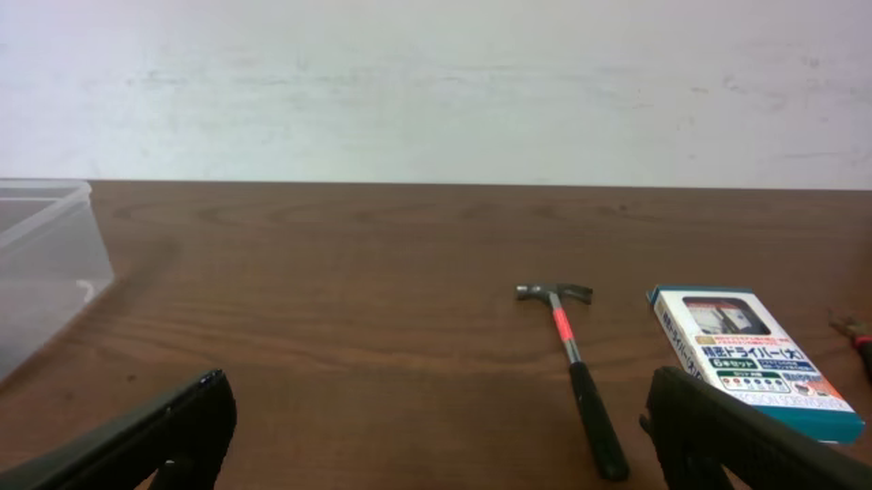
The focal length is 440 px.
the hammer at (x=609, y=460) lateral position vs fingertips: 10 cm to the right
the container at (x=56, y=267) lateral position vs fingertips: 30 cm to the left
Gripper-view vertical move to the hammer at (x=609, y=460): Down
the container at (x=56, y=267) camera distance: 35 cm
